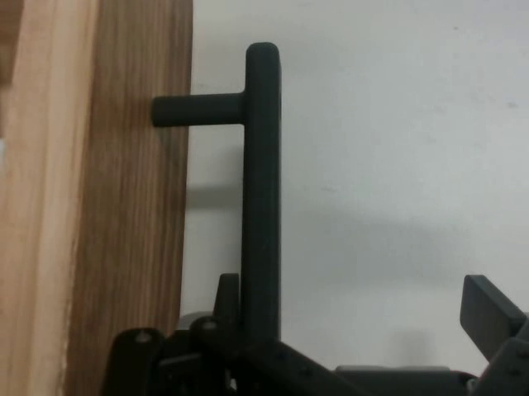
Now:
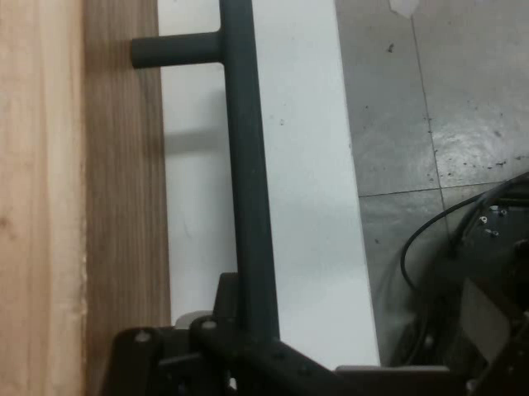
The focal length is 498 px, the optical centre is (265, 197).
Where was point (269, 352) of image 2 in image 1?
on the gripper
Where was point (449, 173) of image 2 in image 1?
out of view
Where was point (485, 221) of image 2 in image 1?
out of view
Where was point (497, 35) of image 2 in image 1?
out of view
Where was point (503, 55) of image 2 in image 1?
out of view
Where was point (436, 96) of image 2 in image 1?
out of view
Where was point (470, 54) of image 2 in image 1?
out of view
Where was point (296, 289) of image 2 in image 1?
out of view
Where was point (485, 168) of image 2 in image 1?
out of view
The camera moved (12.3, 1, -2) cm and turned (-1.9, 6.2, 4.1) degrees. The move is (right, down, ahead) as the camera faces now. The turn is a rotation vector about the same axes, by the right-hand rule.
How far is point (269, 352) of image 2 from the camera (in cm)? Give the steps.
Match in image 1: it moves with the camera, so can't triangulate
Estimated depth: about 11.0 cm
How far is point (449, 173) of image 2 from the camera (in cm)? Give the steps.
Match in image 1: out of view, so can't triangulate
Estimated depth: about 87.0 cm
